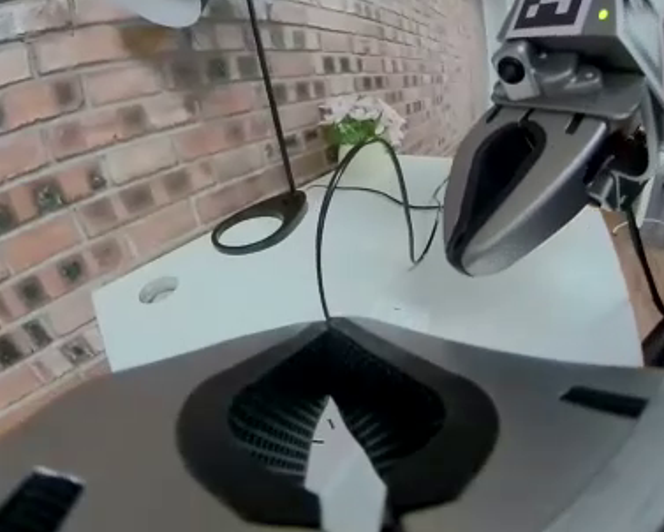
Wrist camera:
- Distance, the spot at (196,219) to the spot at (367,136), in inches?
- About 16.4 inches apart.
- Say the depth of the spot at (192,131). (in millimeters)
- Close to 371 millimeters.
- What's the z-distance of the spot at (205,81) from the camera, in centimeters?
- 34.9 centimeters or so.
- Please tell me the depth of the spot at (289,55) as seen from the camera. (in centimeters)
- 45.1 centimeters.
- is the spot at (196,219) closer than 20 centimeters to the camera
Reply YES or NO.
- NO.
